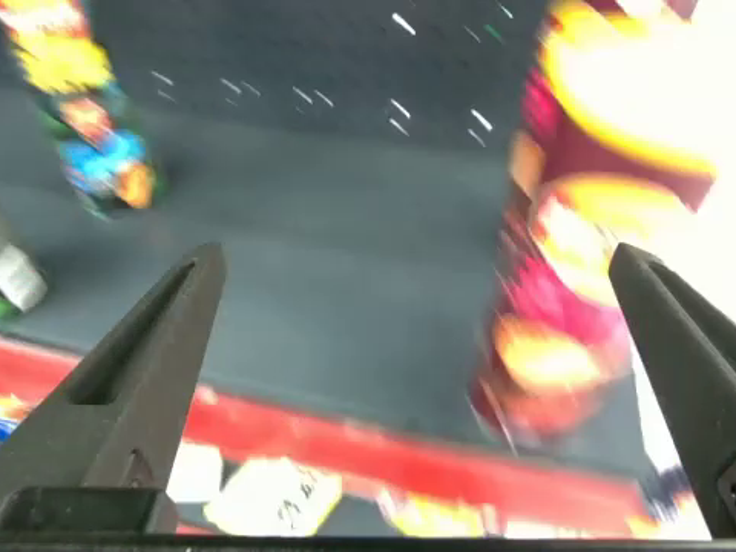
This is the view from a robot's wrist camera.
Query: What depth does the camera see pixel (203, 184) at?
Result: around 41.6 cm
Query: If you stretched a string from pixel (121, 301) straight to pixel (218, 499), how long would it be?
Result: around 39.0 cm
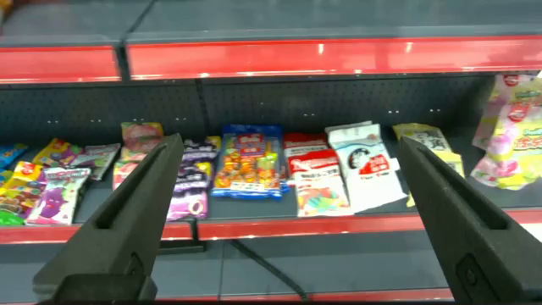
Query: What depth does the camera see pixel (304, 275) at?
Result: around 91.1 cm
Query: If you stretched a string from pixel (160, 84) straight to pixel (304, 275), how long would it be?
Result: around 72.3 cm
